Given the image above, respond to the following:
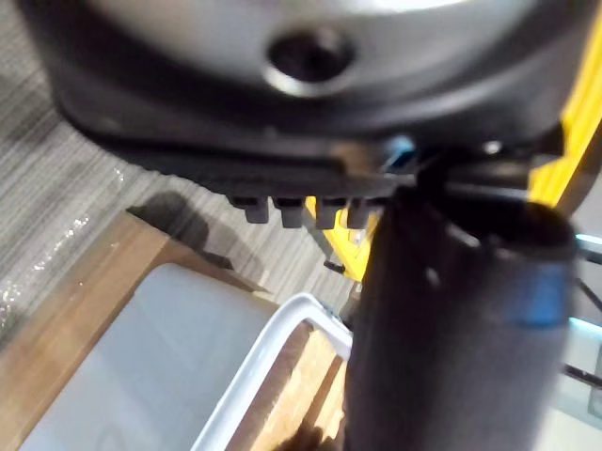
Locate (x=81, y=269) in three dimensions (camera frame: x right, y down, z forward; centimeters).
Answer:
(-48.3, 5.8, 58.5)

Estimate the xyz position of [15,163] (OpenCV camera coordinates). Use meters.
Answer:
(-0.554, -0.146, 0.513)

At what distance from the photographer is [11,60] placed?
460 millimetres

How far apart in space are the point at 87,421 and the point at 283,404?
1.028 ft

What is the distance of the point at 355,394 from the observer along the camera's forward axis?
0.069 meters

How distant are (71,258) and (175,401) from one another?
1.541ft

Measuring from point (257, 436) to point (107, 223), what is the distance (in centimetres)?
56.2

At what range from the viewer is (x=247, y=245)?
956mm

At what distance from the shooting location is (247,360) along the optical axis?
0.315 metres

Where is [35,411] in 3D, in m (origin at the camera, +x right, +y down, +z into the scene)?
(-0.483, 0.296, 0.475)

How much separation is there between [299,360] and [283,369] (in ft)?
0.073

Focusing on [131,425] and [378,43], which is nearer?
[378,43]

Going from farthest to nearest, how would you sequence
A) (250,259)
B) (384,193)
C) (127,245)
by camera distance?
(250,259) → (127,245) → (384,193)

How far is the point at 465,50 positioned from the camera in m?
0.038

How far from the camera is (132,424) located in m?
0.371

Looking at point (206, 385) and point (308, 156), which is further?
point (206, 385)

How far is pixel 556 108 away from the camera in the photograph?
1.80 inches

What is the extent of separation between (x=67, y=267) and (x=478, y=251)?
2.620 ft

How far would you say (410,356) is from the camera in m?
0.053

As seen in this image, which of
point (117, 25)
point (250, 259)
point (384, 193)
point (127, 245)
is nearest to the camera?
point (117, 25)

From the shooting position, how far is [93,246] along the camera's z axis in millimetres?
602

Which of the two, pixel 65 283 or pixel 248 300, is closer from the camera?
pixel 248 300

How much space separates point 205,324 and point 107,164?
19.63 inches
